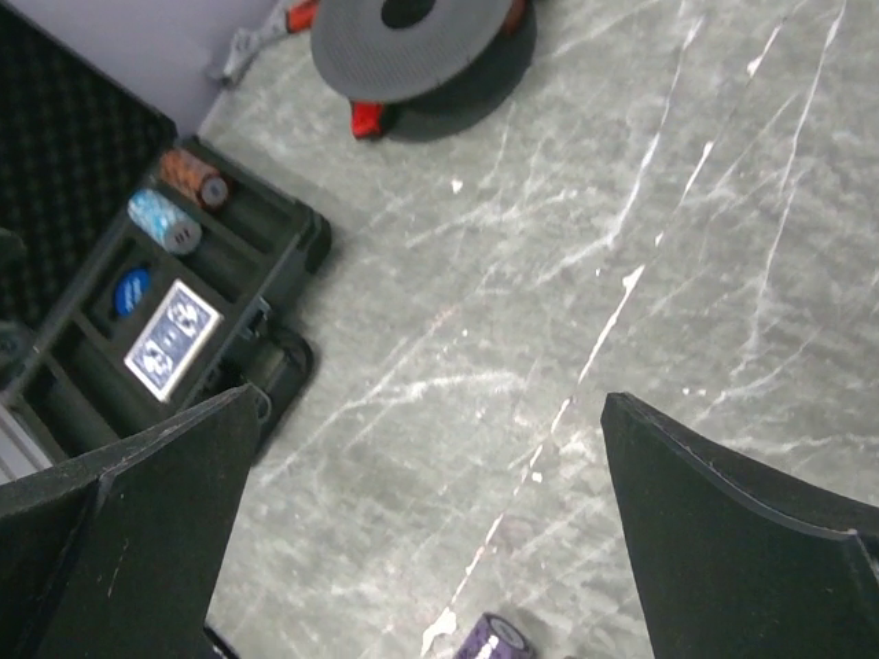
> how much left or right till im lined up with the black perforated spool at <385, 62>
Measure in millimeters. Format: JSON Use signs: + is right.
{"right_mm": -52}
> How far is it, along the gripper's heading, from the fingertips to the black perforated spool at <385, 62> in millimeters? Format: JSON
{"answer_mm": 423}
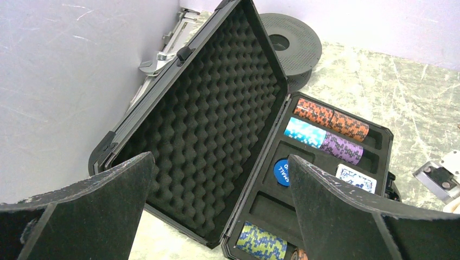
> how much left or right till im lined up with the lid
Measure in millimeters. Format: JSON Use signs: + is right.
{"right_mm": -36}
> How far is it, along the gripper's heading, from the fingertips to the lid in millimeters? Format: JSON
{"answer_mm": 137}
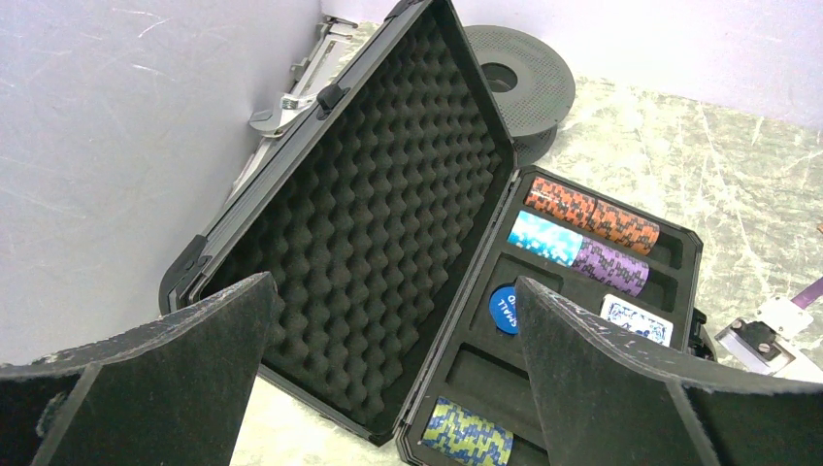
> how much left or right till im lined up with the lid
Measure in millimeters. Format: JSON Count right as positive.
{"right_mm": -32}
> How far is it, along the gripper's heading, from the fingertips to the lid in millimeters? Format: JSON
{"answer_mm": 144}
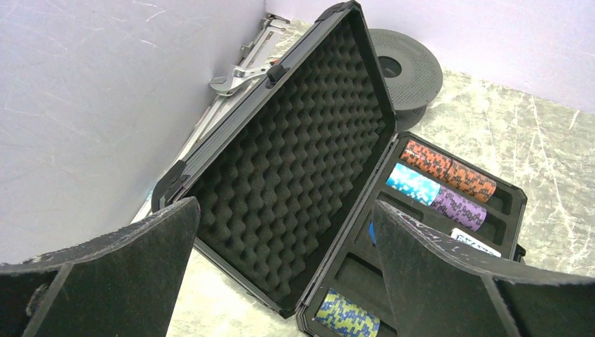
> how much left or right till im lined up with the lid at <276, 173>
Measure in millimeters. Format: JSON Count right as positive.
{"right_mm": -18}
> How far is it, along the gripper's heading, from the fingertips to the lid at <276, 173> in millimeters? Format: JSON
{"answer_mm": 126}
